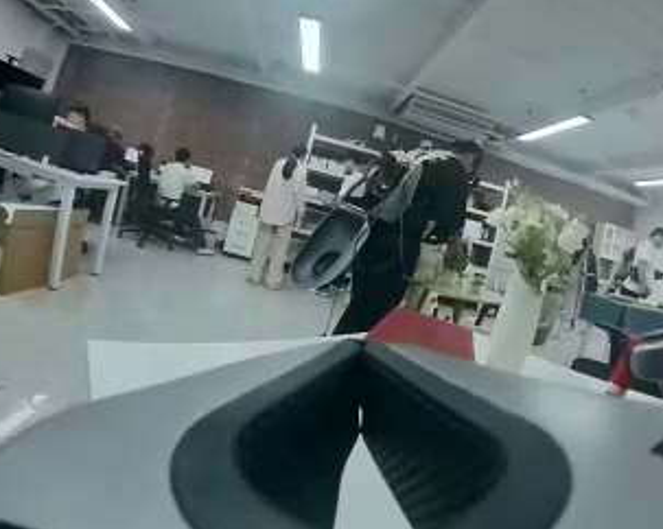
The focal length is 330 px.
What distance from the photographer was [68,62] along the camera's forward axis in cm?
367.3

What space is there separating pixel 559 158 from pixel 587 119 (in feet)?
6.12

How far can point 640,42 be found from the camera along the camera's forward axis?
5.383 feet

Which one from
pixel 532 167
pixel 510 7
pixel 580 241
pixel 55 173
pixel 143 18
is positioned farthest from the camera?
pixel 532 167

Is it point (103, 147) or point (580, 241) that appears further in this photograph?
point (103, 147)

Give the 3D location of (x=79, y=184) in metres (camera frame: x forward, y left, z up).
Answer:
(1.760, 1.573, 0.417)

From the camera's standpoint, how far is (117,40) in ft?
12.27

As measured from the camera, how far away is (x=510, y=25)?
6.834ft

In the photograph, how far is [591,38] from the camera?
185.6cm

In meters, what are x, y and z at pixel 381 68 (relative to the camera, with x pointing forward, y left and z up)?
(3.632, -0.626, 2.449)

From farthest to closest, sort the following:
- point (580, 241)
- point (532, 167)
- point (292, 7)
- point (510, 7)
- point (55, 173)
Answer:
1. point (532, 167)
2. point (292, 7)
3. point (510, 7)
4. point (55, 173)
5. point (580, 241)

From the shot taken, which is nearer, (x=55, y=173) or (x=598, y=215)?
(x=55, y=173)

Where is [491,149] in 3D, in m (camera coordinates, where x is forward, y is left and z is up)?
(4.248, -2.323, 1.591)

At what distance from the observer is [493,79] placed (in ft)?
10.24

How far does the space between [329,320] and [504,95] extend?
132.24 inches

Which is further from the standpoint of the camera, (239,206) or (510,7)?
(239,206)

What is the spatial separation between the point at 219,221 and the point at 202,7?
107.53 inches

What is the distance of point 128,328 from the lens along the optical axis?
72.92 inches

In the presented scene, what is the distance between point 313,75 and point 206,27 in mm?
1602

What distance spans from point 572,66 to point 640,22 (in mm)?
929

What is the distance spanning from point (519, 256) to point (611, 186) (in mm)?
5803

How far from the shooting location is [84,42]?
12.105 feet

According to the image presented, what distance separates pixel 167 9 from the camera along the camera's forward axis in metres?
3.12
